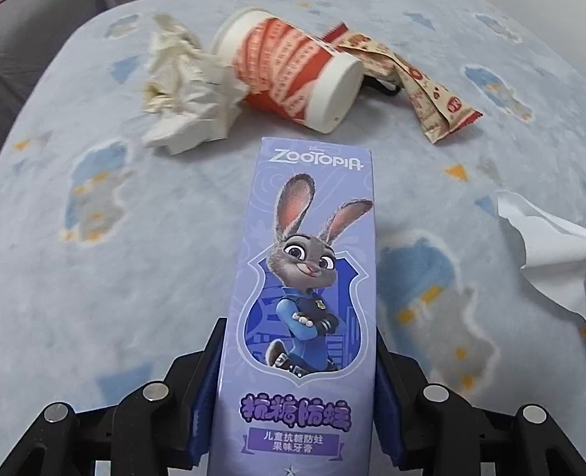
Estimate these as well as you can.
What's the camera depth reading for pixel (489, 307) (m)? 0.153
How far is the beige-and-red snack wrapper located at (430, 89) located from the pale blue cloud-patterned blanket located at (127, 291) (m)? 0.220
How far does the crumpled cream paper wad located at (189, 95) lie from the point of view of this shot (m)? 0.178
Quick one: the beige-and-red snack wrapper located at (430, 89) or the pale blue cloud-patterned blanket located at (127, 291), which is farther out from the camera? beige-and-red snack wrapper
